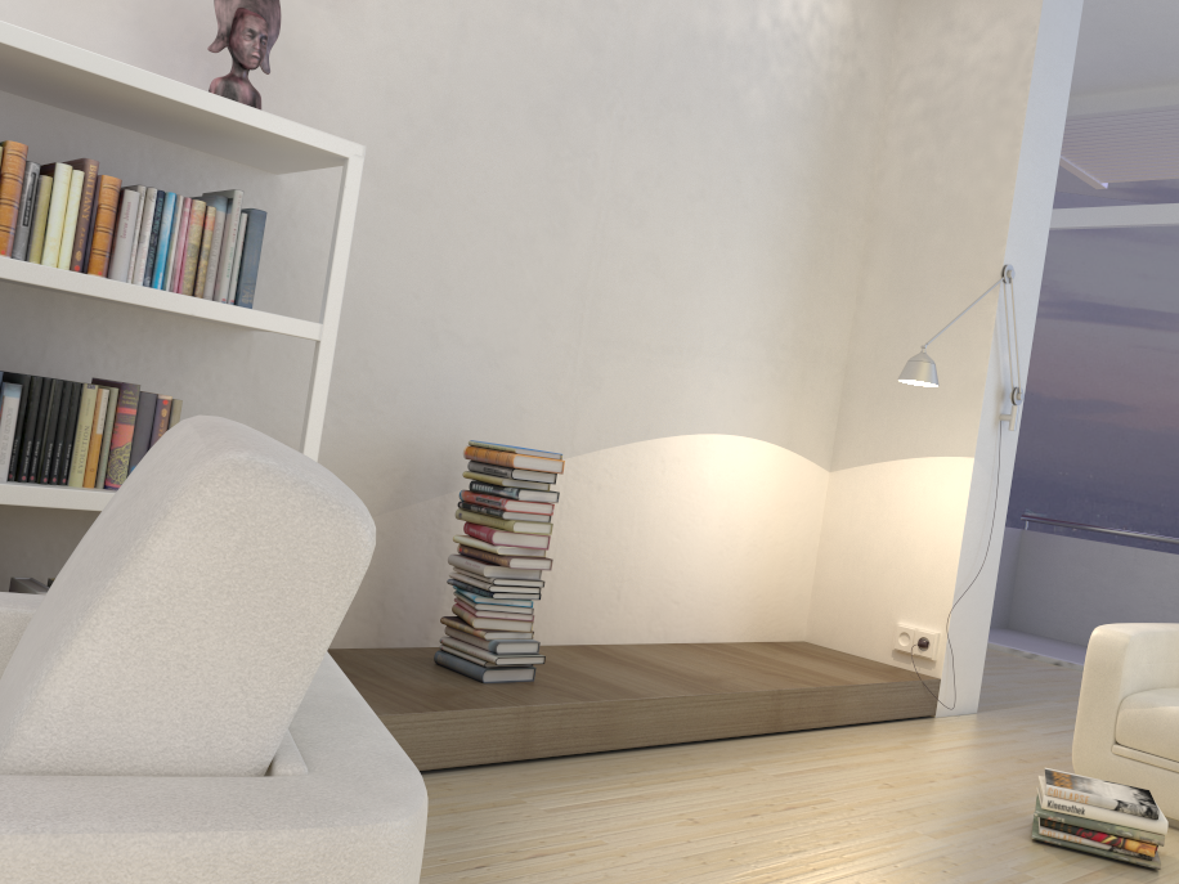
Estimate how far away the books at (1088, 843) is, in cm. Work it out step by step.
Edges: (1033, 828), (1159, 858)
Actual size ≈ 36.2 cm
Size in pixels = √((1159 - 1033)² + (858 - 828)²) = 130 px
Focal length ≈ 1140 px
Distance = focal length × actual size / size in pixels = 1140 × 36.2 / 130 = 317.4 cm
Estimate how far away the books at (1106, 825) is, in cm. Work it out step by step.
Edges: (1035, 806), (1163, 845)
Actual size ≈ 37.5 cm
Size in pixels = √((1163 - 1035)² + (845 - 806)²) = 134 px
Distance = focal length × actual size / size in pixels = 1140 × 37.5 / 134 = 319.0 cm
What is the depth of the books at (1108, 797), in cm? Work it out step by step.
Edges: (1044, 781), (1157, 806)
Actual size ≈ 32.4 cm
Size in pixels = √((1157 - 1044)² + (806 - 781)²) = 116 px
Distance = focal length × actual size / size in pixels = 1140 × 32.4 / 116 = 318.4 cm
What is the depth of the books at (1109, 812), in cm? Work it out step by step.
Edges: (1039, 791), (1167, 824)
Actual size ≈ 37.1 cm
Size in pixels = √((1167 - 1039)² + (824 - 791)²) = 132 px
Distance = focal length × actual size / size in pixels = 1140 × 37.1 / 132 = 320.4 cm
